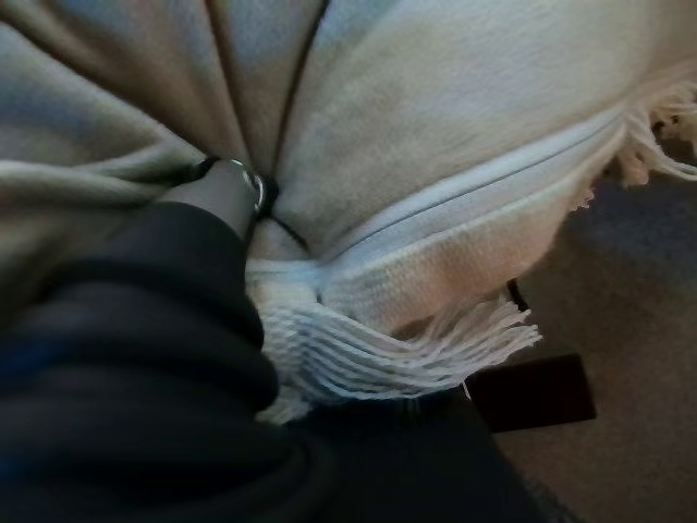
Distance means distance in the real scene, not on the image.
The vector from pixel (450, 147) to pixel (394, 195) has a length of 17 mm.
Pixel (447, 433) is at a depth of 79 mm.
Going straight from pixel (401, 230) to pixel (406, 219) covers 3 mm.
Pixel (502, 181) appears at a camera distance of 81 mm.
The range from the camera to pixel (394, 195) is 84 mm.
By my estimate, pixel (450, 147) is 80 mm from the camera.
